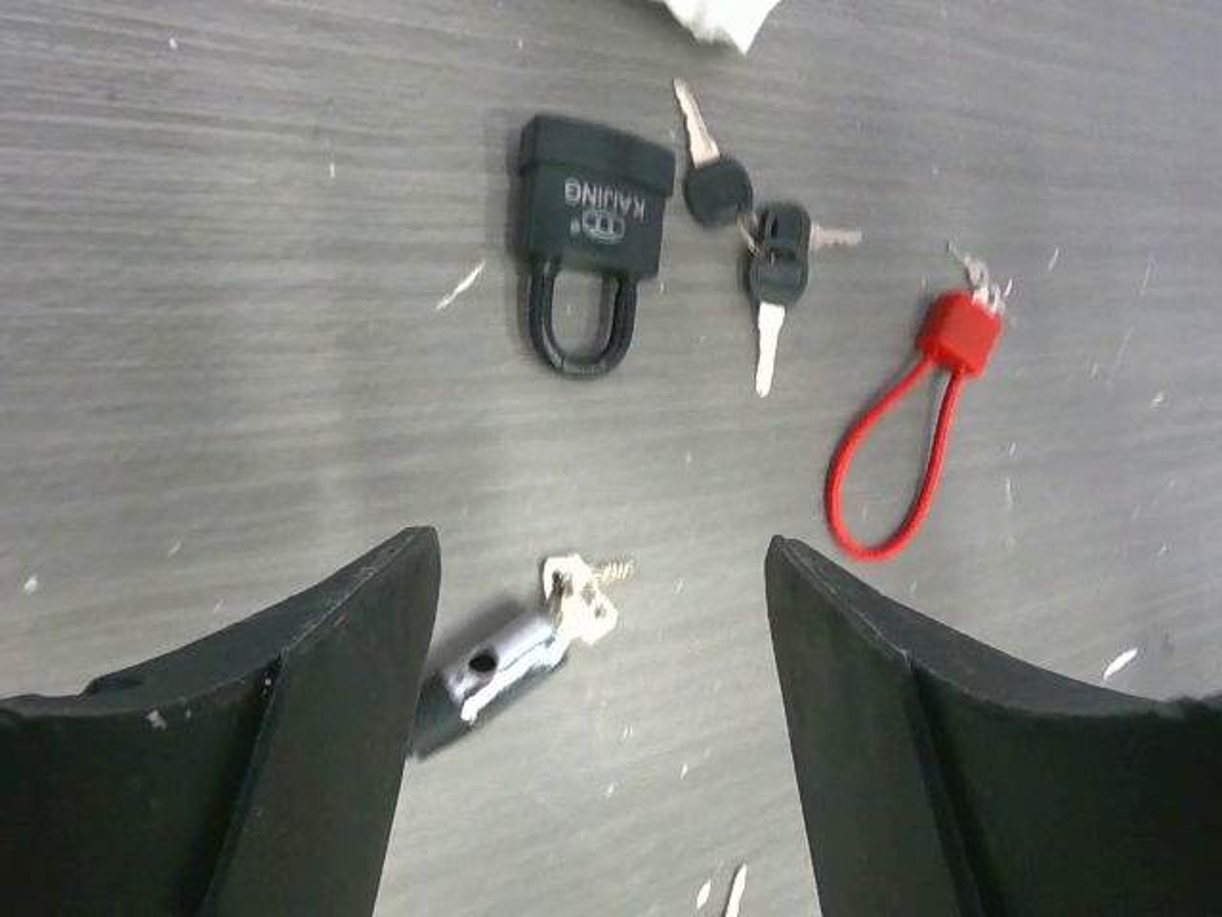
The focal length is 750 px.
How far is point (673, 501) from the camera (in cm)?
30.9
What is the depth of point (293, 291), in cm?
24.4
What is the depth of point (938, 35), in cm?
37.4
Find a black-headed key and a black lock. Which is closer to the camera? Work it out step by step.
Black-headed key: pixel (718, 191), depth ≈ 30.6 cm
Black lock: pixel (596, 182), depth ≈ 26.2 cm
Compare the depths: 26.2 < 30.6
Closer: black lock
